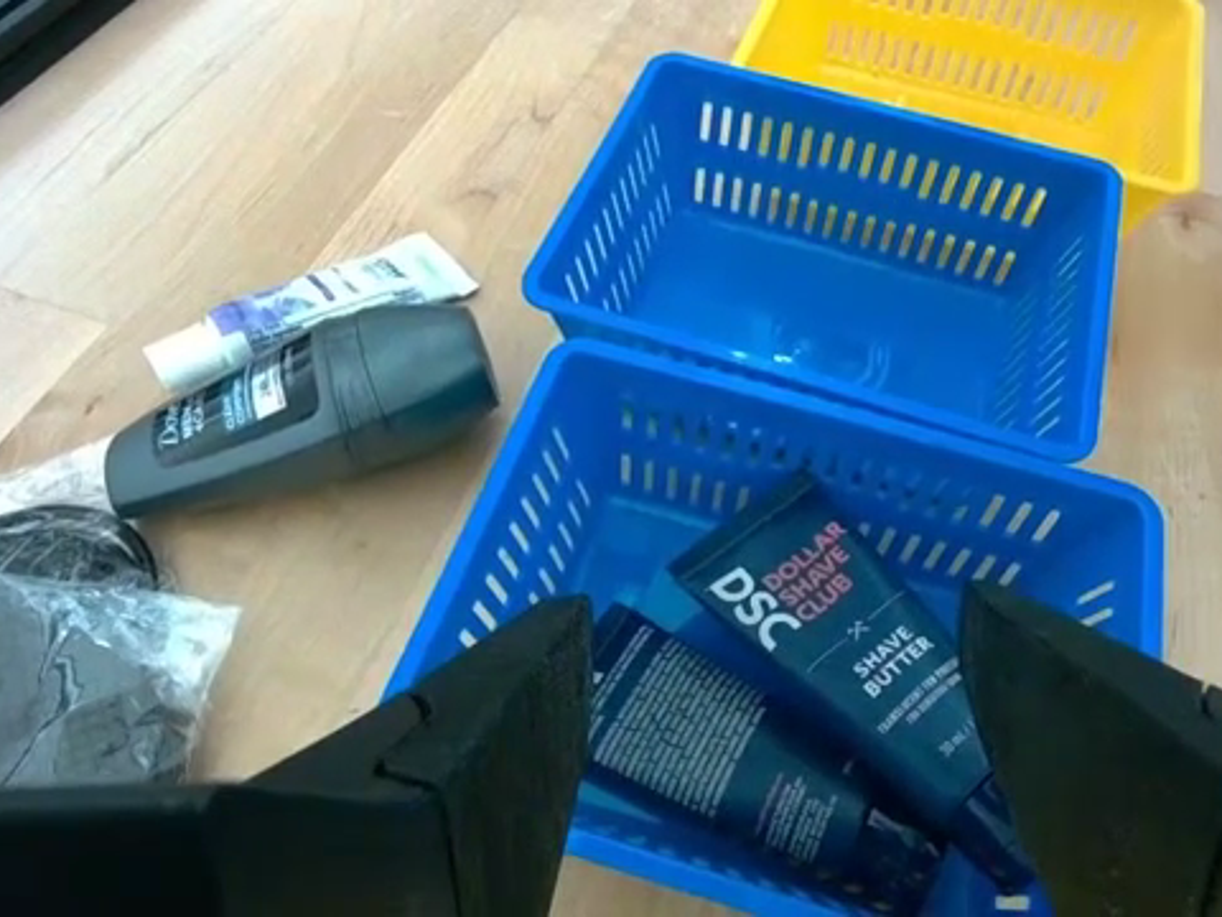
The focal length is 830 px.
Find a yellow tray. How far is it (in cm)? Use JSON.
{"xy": [1073, 75], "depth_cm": 33.4}
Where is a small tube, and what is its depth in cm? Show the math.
Position in the image: (411, 276)
Endpoints: (153, 366), (455, 260)
Apparent size = sqrt((455 - 153)**2 + (366 - 260)**2) = 320 px
Physical size ~ 10.0 cm
Distance = focal length * physical size / apparent size = 830 * 10.0 / 320 = 25.9 cm
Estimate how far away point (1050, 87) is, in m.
0.34
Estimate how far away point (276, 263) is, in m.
0.29
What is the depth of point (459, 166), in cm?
32.1
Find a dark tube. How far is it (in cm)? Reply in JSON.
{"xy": [782, 571], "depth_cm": 19.9}
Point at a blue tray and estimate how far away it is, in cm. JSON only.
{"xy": [823, 240], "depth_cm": 30.3}
